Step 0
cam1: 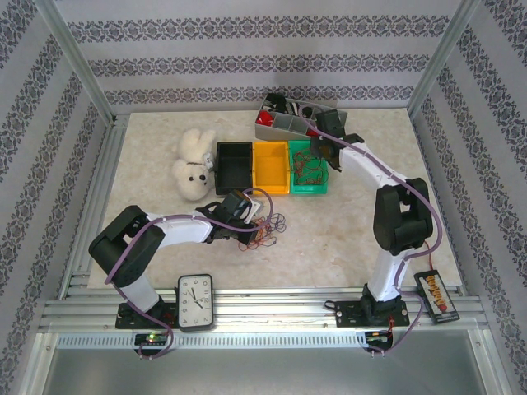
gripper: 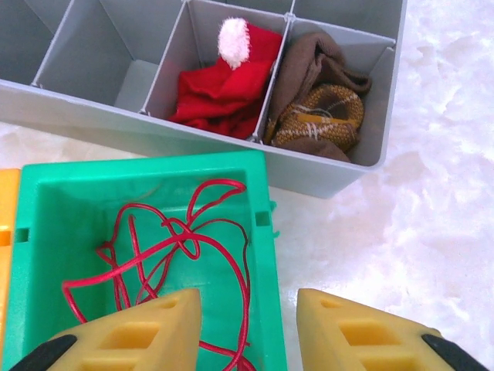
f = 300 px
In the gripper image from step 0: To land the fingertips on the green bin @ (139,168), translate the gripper 5 cm to the left, 2 cm up and 7 cm forward.
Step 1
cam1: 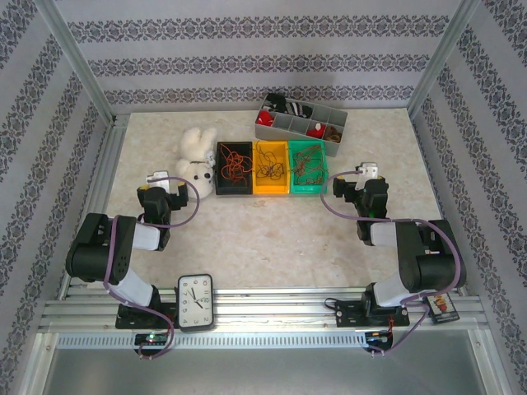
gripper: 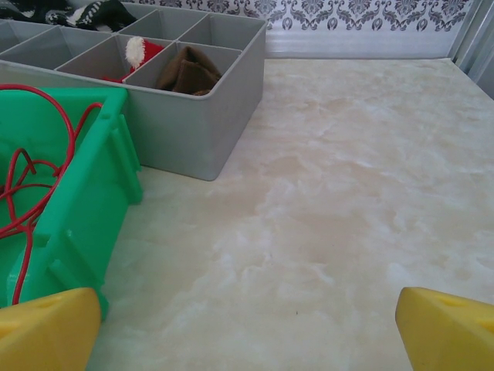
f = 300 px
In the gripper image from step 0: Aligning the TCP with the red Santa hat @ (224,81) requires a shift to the left.
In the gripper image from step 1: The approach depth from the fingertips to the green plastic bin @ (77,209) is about 6 cm.
